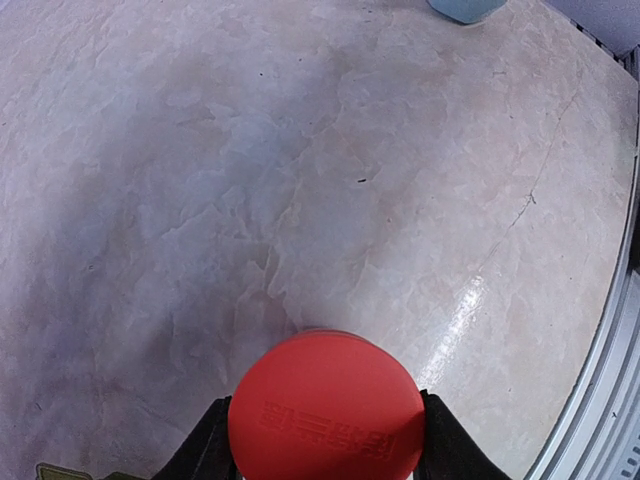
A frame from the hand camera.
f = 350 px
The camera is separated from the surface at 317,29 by 23 centimeters.
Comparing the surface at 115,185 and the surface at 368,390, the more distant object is the surface at 115,185.
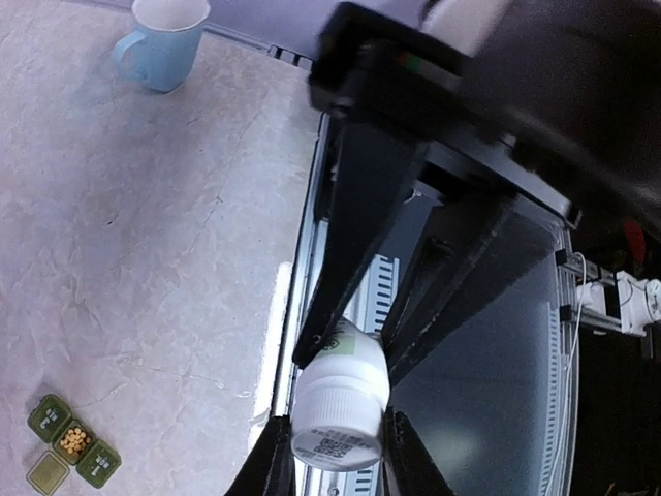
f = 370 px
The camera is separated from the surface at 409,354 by 10 centimeters.
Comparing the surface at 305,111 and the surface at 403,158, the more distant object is the surface at 305,111.
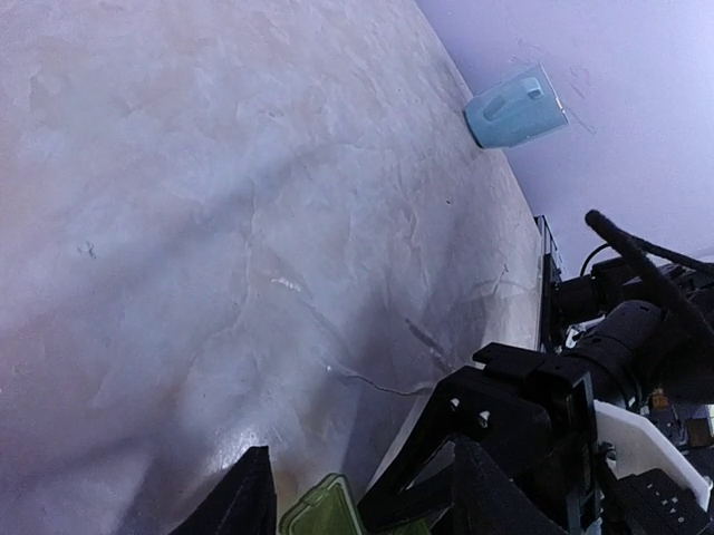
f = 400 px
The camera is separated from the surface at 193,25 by 15 centimeters.
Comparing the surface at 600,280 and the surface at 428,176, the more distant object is the surface at 600,280.
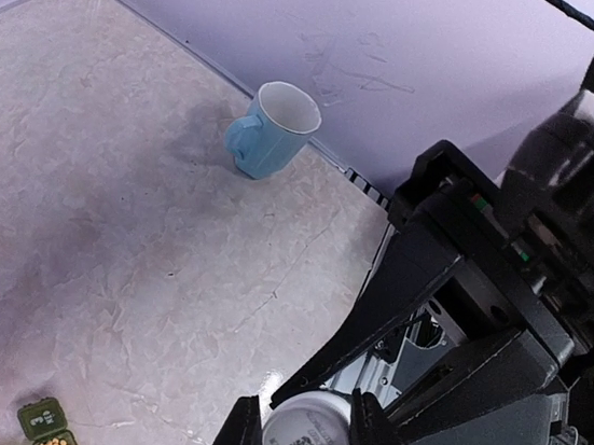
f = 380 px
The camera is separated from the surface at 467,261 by 11 centimeters.
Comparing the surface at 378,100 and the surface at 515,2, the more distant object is the surface at 378,100.
